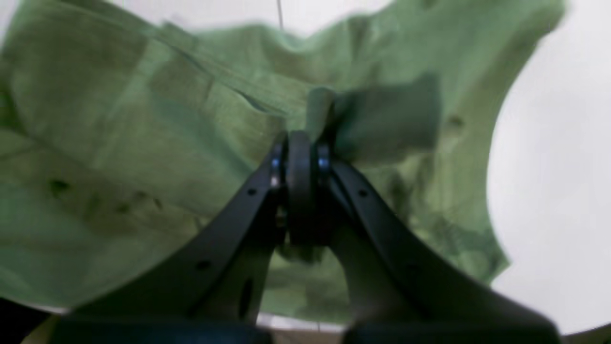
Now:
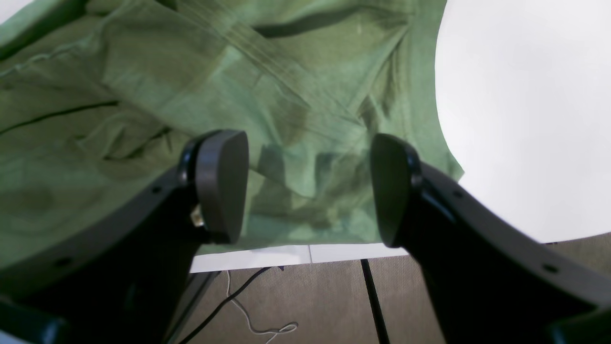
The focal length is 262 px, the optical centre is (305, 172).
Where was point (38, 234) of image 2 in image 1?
[28, 294]
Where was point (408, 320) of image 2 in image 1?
hidden
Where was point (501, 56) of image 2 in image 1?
[586, 141]
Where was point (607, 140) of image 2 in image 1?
out of view
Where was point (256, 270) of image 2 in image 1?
hidden
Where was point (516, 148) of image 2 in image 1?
[580, 245]
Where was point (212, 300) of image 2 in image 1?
hidden
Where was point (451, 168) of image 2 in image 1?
[495, 261]
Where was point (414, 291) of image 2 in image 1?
hidden
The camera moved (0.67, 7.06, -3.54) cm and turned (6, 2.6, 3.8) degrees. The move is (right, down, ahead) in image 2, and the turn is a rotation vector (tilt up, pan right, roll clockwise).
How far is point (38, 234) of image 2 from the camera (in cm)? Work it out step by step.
In image 1: (28, 294)
Lens distortion: too large to triangulate
Depth by eye ≈ 19.9 cm
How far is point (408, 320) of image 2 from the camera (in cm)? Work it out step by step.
In image 1: hidden, so can't triangulate
Depth by eye ≈ 120.5 cm
